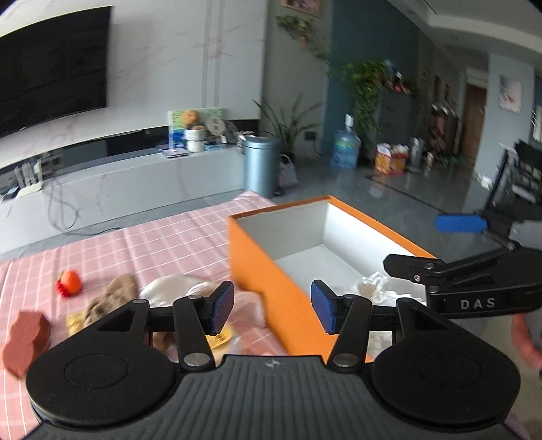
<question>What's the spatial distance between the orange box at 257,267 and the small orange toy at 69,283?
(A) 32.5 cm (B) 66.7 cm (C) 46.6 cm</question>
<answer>A</answer>
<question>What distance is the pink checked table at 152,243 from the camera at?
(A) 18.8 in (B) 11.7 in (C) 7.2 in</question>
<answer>A</answer>
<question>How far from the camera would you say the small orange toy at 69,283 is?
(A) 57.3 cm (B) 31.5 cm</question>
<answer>B</answer>
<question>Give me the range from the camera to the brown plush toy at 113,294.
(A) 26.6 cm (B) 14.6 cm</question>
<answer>A</answer>
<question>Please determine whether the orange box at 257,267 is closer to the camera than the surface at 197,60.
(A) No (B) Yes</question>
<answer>B</answer>
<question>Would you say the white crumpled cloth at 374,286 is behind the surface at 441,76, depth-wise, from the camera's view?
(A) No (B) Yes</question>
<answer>A</answer>
